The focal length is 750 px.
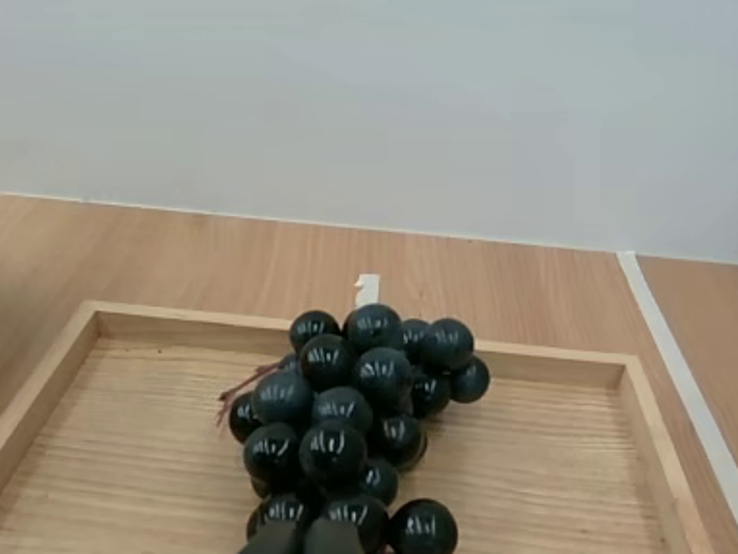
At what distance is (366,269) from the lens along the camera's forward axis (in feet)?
1.464

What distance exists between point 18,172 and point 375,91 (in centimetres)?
23.4

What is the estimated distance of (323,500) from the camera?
0.746ft

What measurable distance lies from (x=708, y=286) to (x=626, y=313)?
0.073m

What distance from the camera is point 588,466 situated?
30.0 cm

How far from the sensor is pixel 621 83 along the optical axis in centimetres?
43.6

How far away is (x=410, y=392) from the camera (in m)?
0.263

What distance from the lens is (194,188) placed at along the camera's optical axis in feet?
1.597

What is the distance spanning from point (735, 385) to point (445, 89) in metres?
0.228

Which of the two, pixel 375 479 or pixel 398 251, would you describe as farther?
pixel 398 251

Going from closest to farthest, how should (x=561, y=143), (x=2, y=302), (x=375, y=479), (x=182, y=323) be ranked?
1. (x=375, y=479)
2. (x=182, y=323)
3. (x=2, y=302)
4. (x=561, y=143)

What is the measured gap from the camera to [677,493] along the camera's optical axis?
0.271 meters

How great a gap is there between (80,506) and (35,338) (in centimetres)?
12.6

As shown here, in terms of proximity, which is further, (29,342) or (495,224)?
(495,224)

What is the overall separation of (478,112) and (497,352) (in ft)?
0.558

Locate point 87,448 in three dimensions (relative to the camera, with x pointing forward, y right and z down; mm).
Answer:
(290, -110, 67)

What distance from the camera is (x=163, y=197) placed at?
0.491 meters

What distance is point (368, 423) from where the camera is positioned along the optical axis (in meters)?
0.244

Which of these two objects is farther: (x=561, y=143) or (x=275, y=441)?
(x=561, y=143)

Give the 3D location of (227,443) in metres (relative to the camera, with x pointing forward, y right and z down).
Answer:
(0.299, -0.057, 0.067)

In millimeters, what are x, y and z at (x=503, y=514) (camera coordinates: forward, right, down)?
(275, 51, 90)

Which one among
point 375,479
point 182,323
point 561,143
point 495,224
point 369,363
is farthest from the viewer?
point 495,224

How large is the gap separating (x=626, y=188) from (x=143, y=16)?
301 millimetres
